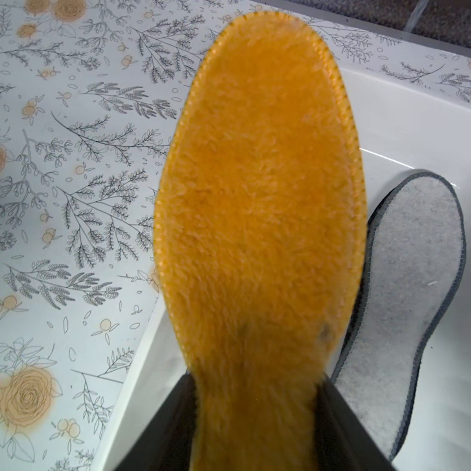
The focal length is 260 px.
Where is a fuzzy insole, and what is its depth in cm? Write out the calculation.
Location: (258, 204)
Edge pixels: (153, 240), (365, 240)
Size in the image = 365 − 153 = 212 px
Actual size ≈ 7.3 cm
Distance = focal length × actual size ÷ size in the image = 260 × 7.3 ÷ 212 = 9.0 cm
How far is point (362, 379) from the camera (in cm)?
20.1
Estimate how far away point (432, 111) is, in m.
0.231
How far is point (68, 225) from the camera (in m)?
0.255
